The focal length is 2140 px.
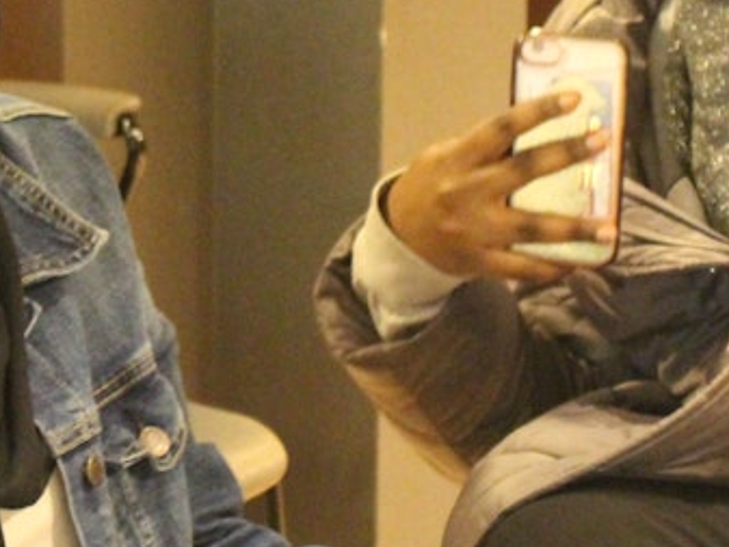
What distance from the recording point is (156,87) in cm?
321

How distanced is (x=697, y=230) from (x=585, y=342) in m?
0.18

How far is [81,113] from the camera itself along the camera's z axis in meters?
2.65

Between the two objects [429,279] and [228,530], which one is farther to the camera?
[429,279]

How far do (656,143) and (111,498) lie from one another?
2.80 feet

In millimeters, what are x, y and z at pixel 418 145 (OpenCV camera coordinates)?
(78, -183, 3070)

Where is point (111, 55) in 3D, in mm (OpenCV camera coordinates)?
(-373, -322, 3143)

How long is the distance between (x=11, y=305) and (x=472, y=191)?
531 millimetres

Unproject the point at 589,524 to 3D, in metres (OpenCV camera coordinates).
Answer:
(0.20, 0.22, 1.86)

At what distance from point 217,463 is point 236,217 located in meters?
1.70

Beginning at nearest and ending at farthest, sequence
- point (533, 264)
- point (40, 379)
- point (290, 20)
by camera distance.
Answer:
point (40, 379) < point (533, 264) < point (290, 20)

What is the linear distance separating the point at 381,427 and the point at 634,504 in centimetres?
121

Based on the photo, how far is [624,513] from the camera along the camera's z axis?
1.87m

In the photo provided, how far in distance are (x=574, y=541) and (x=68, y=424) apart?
23.6 inches

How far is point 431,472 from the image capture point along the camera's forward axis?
3.15 metres

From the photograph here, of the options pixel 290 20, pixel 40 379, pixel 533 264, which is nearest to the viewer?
pixel 40 379

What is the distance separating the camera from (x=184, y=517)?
1.48 meters

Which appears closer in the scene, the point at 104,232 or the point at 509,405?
the point at 104,232

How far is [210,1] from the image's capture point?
3232 mm

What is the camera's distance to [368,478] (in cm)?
311

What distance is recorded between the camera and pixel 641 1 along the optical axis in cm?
213

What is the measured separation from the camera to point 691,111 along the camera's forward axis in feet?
6.84
